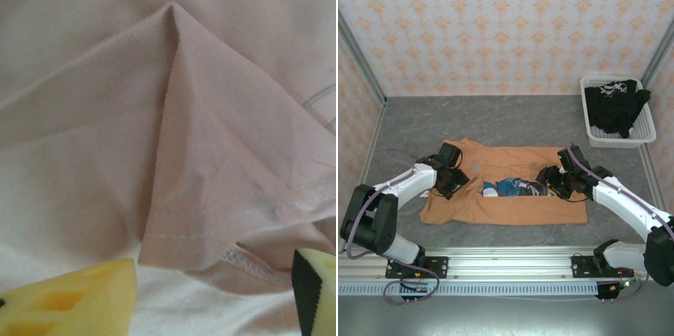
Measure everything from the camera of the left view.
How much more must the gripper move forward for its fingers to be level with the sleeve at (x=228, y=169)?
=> 22 mm along the approach axis.
